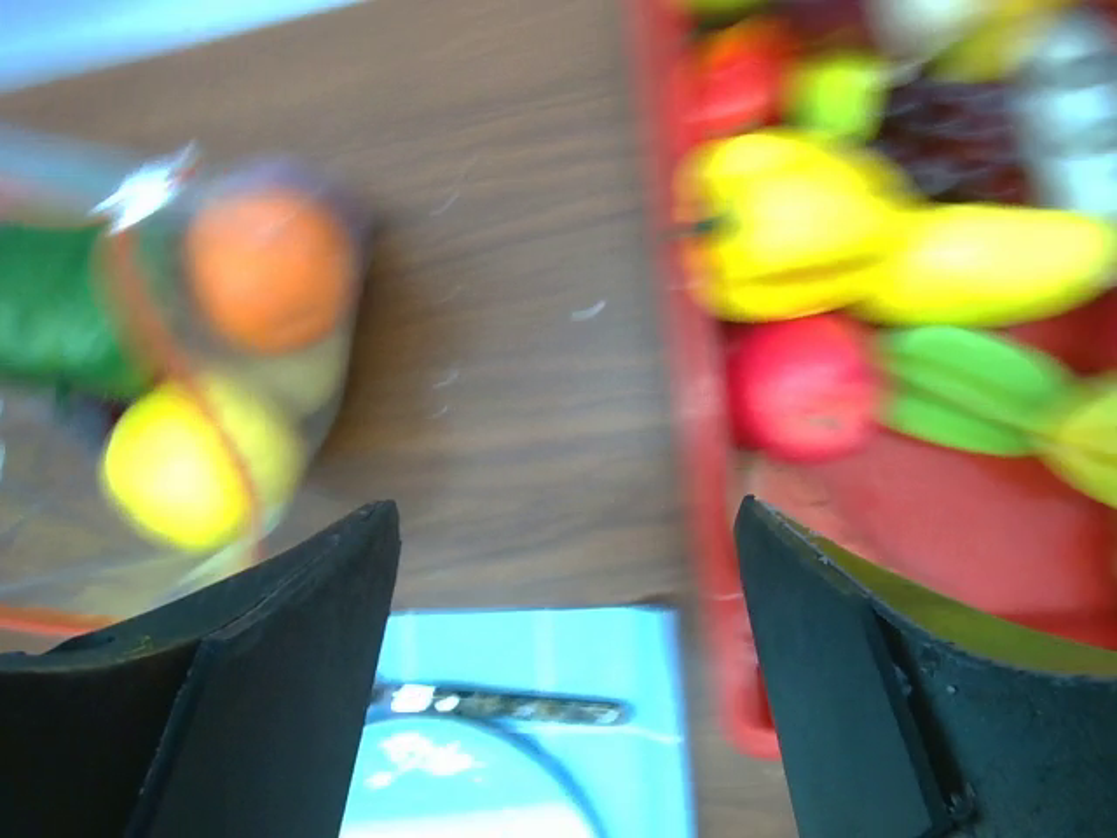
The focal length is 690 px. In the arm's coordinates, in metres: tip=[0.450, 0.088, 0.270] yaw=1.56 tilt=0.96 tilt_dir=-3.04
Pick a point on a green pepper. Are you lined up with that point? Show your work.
Green pepper: at (63, 344)
Where the gripper would land if lowered straight down: (638, 492)
Error right in the image ≈ -0.202 m
Error up in the image ≈ 0.058 m
Image right, in the arm's axes = (cos(yaw), sin(yaw)) = (cos(1.56), sin(1.56)) = (0.011, 1.000)
Image up, in the arm's axes = (-sin(yaw), cos(yaw)) = (-1.000, 0.011)
Move = error right · image right + error up · image up = -0.202 · (0.011, 1.000) + 0.058 · (-1.000, 0.011) = (-0.060, -0.201) m
Goal = tip + move = (0.450, 0.088) + (-0.060, -0.201) = (0.390, -0.113) m
Distance to move = √((-0.060)² + (-0.201)²) = 0.210 m
Lined up (within 0.02 m)? 0.210 ≥ 0.02, so no
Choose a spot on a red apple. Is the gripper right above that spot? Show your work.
Red apple: at (800, 376)
Where the gripper would land if lowered straight down: (638, 492)
Error right in the image ≈ 0.078 m
Error up in the image ≈ 0.054 m
Image right, in the arm's axes = (cos(yaw), sin(yaw)) = (cos(1.56), sin(1.56)) = (0.011, 1.000)
Image up, in the arm's axes = (-sin(yaw), cos(yaw)) = (-1.000, 0.011)
Move = error right · image right + error up · image up = 0.078 · (0.011, 1.000) + 0.054 · (-1.000, 0.011) = (-0.053, 0.079) m
Goal = tip + move = (0.450, 0.088) + (-0.053, 0.079) = (0.397, 0.167) m
Distance to move = √((-0.053)² + 0.079²) = 0.095 m
Lined up (within 0.02 m)? 0.095 ≥ 0.02, so no
